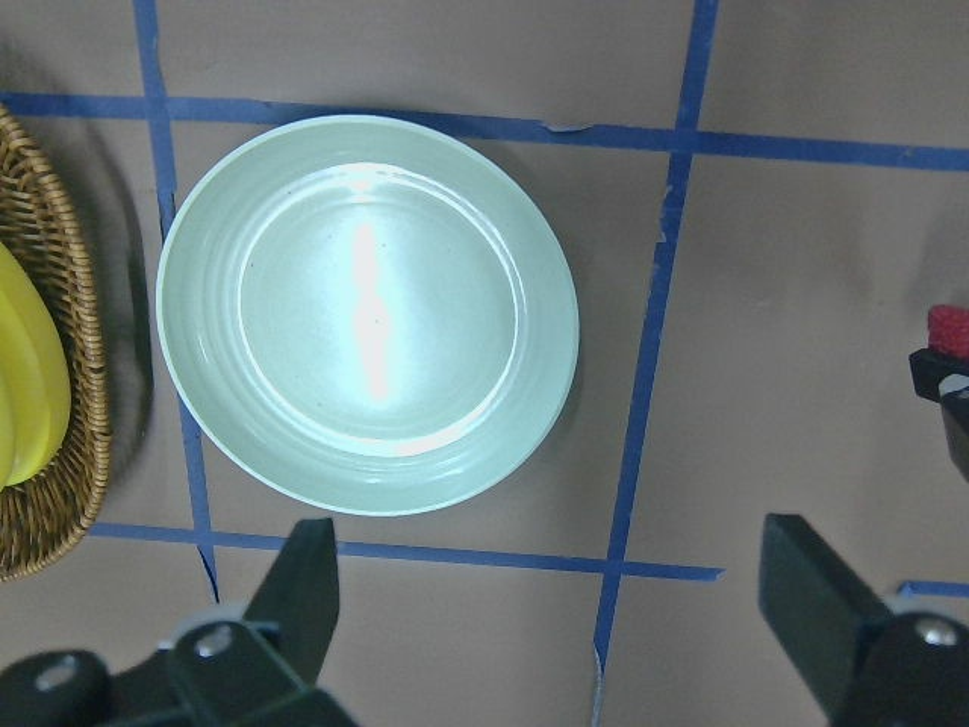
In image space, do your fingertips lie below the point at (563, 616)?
no

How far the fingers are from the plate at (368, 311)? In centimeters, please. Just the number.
21

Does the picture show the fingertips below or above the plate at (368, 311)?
below

